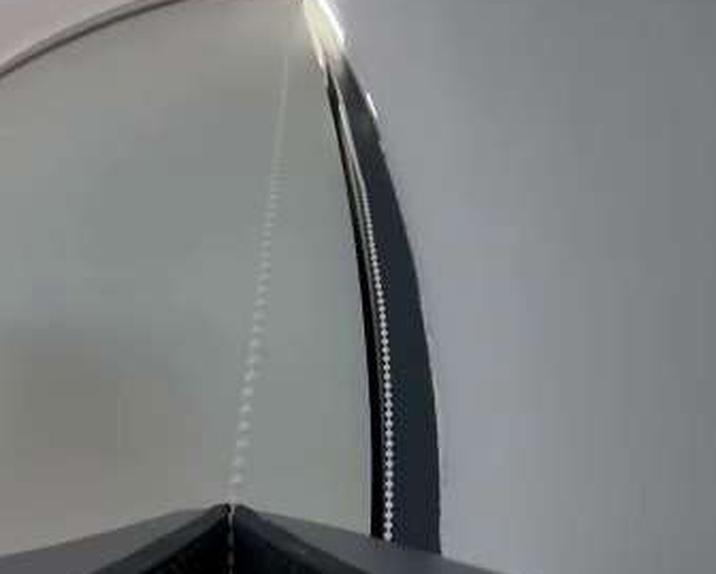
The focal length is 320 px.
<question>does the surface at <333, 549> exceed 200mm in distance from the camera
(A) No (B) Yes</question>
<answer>A</answer>
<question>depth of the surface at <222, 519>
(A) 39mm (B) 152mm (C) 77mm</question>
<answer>C</answer>
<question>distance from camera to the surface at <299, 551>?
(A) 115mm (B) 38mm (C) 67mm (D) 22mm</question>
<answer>C</answer>
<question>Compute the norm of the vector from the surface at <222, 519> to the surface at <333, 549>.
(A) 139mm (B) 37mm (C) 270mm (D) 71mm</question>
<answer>B</answer>
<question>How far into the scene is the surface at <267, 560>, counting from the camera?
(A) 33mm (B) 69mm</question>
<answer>B</answer>
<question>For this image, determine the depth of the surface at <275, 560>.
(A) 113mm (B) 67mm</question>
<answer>B</answer>
